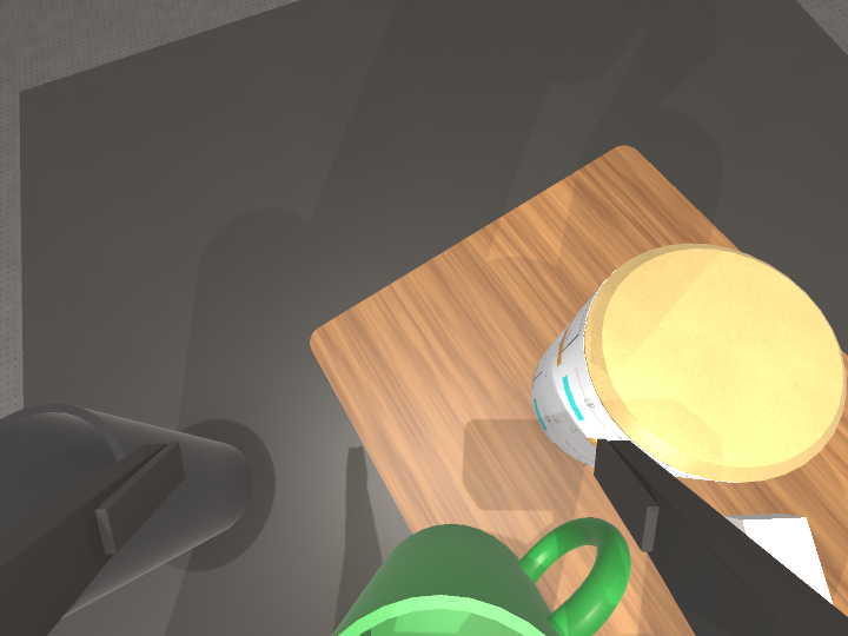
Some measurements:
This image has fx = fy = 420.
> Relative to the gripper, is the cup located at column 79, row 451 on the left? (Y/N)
Y
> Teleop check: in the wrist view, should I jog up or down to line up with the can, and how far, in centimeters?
1.1 cm up
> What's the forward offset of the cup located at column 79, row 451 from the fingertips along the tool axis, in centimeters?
6.7 cm
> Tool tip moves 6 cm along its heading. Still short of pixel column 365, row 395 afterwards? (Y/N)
Y
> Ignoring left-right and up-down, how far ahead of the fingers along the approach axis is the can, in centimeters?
2.9 cm
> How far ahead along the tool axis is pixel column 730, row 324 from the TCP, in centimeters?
3.5 cm
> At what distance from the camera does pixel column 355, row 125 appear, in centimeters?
30.1 cm
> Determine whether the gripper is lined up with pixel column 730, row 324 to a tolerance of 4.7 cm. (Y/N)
N
